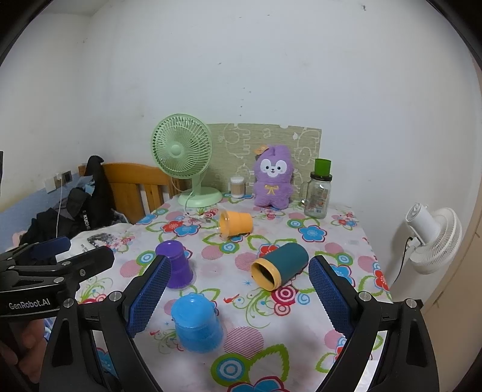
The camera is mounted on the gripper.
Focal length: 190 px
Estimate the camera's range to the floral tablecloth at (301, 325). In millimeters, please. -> About 244 mm
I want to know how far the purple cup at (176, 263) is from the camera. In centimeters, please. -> About 30.1 cm
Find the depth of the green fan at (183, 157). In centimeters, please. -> About 54.6 cm
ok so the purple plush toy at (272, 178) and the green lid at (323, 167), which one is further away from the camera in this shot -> The purple plush toy
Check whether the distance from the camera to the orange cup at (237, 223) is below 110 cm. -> Yes
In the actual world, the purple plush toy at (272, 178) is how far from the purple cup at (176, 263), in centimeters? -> About 43.2 cm
